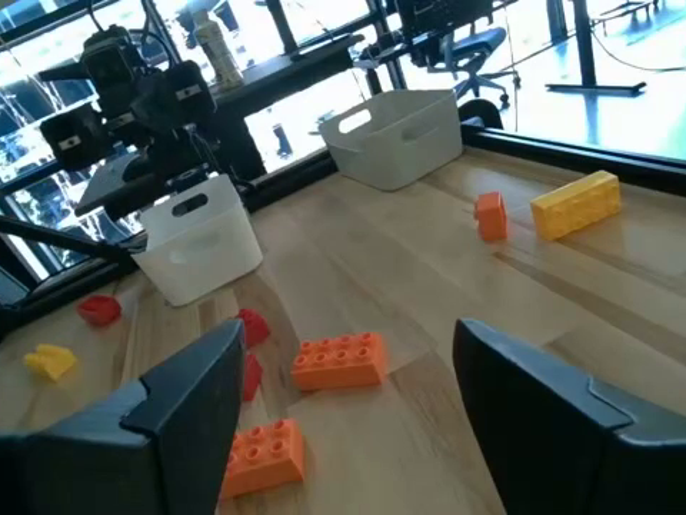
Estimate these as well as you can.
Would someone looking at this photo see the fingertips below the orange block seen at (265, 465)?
No
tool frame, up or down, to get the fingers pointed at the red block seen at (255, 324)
Down
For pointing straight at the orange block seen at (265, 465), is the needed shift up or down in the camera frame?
Down
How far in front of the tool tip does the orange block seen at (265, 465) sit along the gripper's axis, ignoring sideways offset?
115 millimetres
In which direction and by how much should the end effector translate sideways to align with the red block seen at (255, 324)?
Left 60 millimetres
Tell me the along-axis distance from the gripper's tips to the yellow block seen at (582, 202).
264 millimetres
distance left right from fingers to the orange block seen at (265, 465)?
Left 37 millimetres
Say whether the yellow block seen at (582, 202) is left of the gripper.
No
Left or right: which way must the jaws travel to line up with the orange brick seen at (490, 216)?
Right
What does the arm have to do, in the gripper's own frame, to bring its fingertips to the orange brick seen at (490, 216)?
Right 148 millimetres, down 52 millimetres, forward 297 millimetres
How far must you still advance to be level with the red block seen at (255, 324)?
276 millimetres
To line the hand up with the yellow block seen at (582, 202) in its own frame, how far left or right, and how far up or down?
Right 206 millimetres, down 31 millimetres
